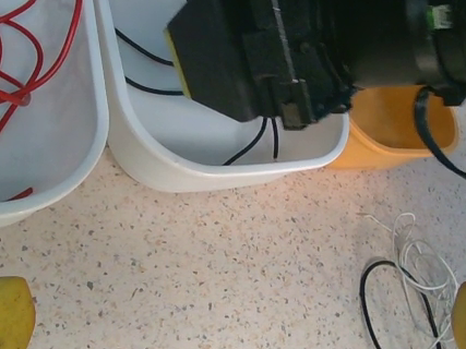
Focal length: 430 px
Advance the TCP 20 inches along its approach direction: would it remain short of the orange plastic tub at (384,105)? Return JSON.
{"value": false}
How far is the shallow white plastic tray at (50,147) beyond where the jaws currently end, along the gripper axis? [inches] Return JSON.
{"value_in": 5.7}
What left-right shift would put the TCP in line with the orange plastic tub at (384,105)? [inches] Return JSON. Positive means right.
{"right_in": 5.8}
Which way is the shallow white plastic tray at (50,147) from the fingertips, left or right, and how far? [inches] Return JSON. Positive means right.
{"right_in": -4.3}
